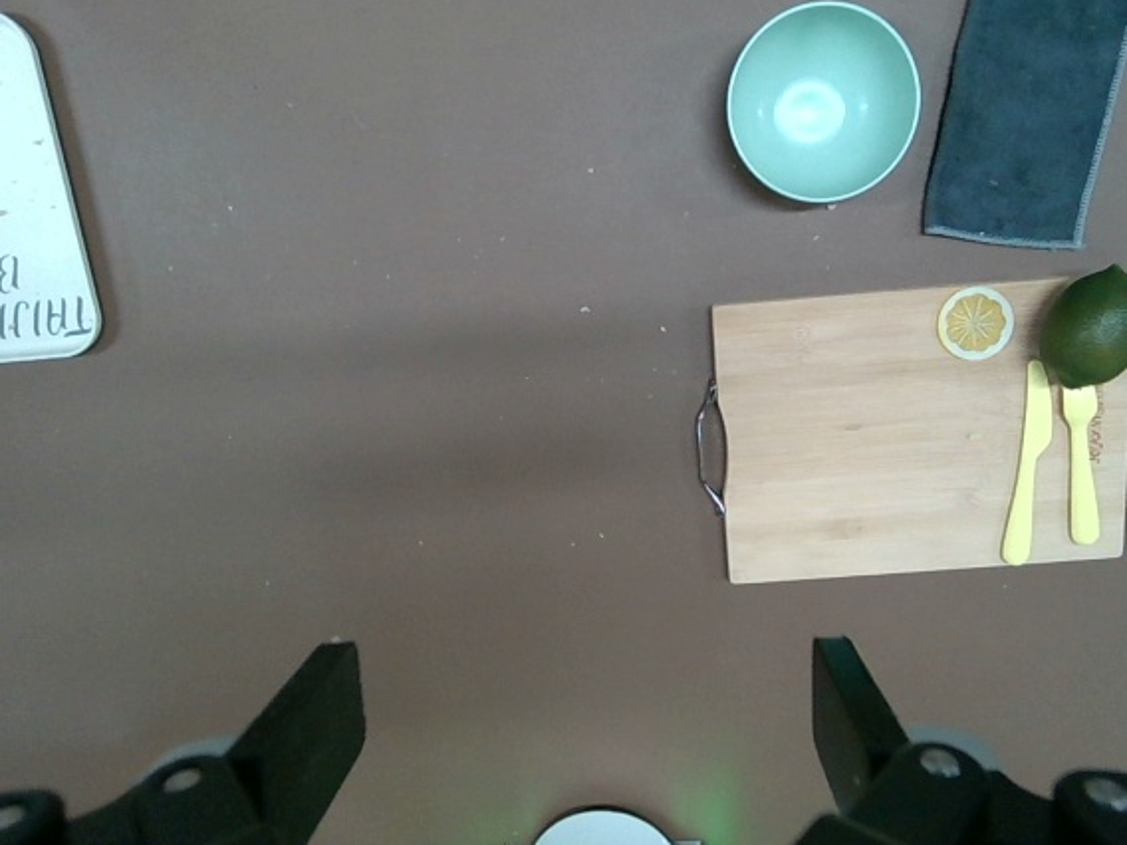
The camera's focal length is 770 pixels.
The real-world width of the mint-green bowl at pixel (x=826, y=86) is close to 13.4 cm.
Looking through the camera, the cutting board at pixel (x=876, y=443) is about 62.1 cm away.
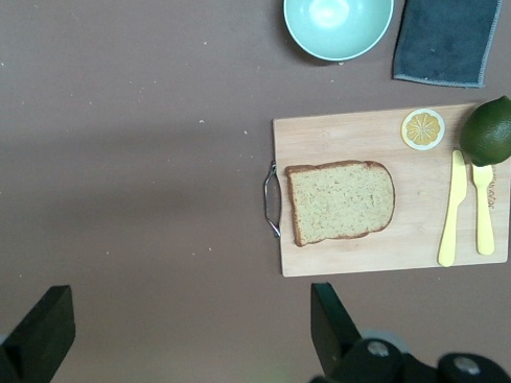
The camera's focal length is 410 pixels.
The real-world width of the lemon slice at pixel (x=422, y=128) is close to 5.9 cm.
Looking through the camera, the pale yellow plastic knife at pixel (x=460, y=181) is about 56.6 cm away.
